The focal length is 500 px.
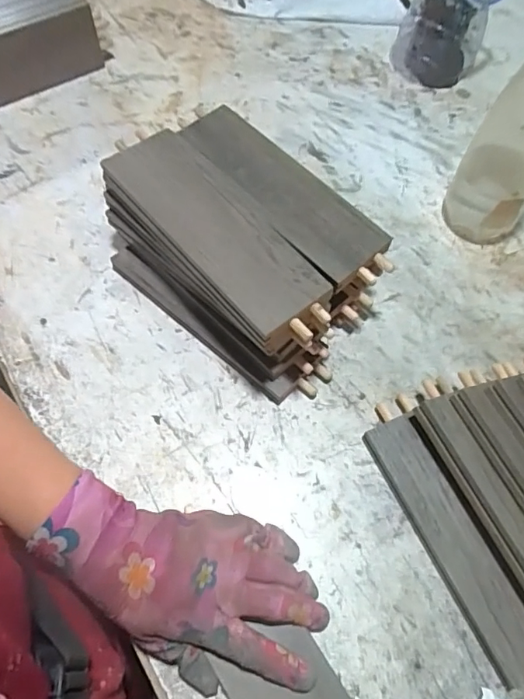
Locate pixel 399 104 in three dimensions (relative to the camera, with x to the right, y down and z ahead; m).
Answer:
(0.157, -0.274, 0.597)

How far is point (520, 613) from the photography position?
1.101ft

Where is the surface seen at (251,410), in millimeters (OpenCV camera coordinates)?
(-9, 53, 422)

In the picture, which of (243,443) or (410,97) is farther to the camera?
(410,97)

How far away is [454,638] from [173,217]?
37.6cm

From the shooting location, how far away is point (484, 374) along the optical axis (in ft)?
1.446

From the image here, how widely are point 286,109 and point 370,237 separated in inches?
10.85

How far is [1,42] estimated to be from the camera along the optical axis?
1.823 feet

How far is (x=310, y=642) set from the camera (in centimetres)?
32.4

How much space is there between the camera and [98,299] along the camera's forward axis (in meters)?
0.476

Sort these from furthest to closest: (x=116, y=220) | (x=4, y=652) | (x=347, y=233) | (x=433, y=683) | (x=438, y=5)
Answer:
(x=438, y=5), (x=116, y=220), (x=347, y=233), (x=433, y=683), (x=4, y=652)

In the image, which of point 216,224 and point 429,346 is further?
point 429,346

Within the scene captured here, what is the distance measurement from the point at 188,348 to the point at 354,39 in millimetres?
464

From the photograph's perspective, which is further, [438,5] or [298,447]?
[438,5]

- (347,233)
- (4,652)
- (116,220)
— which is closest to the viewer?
(4,652)

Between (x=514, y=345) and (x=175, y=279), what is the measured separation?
311 millimetres

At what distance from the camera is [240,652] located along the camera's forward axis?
300 mm

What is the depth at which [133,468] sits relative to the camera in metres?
0.393

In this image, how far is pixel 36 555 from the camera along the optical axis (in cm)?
29.9

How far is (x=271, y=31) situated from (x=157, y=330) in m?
0.450

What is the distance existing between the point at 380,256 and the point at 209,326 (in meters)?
0.153

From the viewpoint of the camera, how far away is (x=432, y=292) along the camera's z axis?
1.588 feet

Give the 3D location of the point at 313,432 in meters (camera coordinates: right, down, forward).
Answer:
(0.043, 0.071, 0.415)
